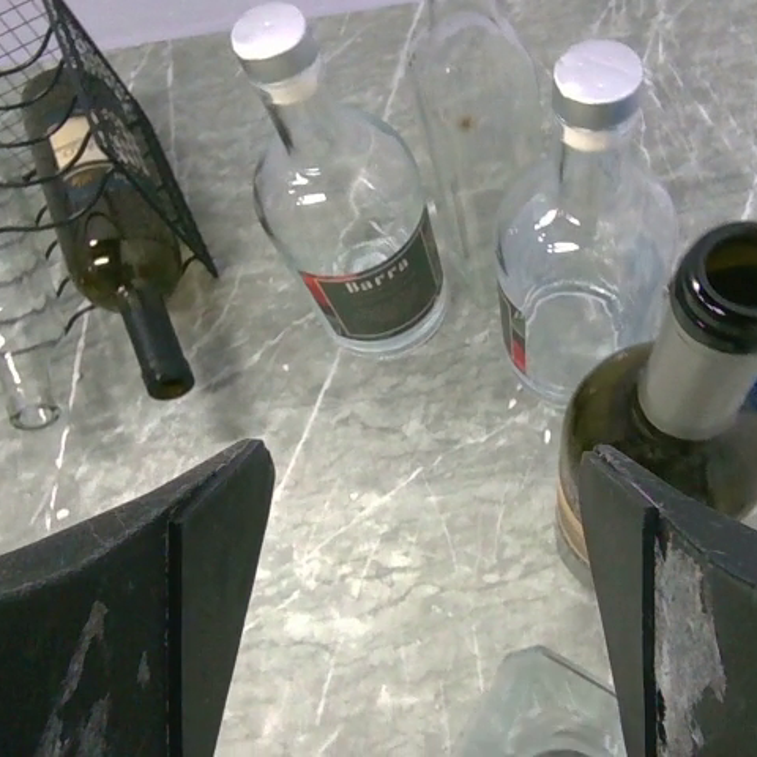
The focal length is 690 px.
The dark bottle at (115, 237) lies to the gripper's left.
The Euclidean distance from the gripper fingertips to the silver cap at (598, 70) is 0.175 m.
In the pointing direction, the distance still to close between the jaws and the dark bottle at (115, 237) is 0.284 m.
